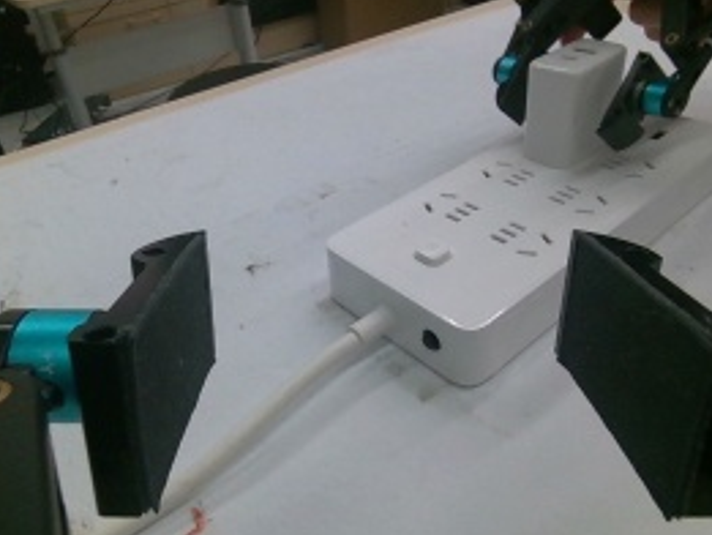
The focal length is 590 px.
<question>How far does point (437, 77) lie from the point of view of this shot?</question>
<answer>Close to 49.3 cm.</answer>
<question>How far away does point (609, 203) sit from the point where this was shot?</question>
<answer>The depth is 26.5 cm.</answer>
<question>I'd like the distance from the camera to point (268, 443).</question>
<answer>21.0 cm from the camera.</answer>
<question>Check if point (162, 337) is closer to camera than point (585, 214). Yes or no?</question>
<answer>Yes</answer>
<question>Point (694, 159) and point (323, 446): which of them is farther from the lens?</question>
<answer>Point (694, 159) sits farther back.</answer>
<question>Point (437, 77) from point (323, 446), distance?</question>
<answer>It's about 37.0 cm.</answer>
